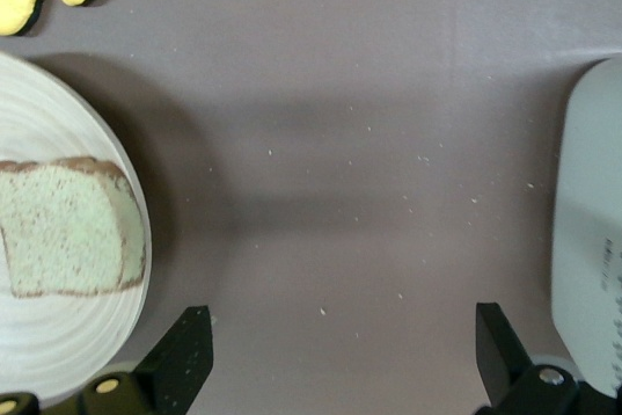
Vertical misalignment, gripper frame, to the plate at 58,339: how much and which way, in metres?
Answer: 0.154 meters down.
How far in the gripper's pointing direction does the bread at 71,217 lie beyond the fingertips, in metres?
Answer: About 0.215 meters.
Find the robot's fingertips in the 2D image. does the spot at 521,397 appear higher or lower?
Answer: Lower.
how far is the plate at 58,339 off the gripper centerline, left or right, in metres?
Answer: 0.291 meters left.
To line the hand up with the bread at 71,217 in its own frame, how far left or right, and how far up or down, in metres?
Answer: 0.244 meters left and 0.023 meters down.
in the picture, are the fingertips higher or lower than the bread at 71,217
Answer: Lower.
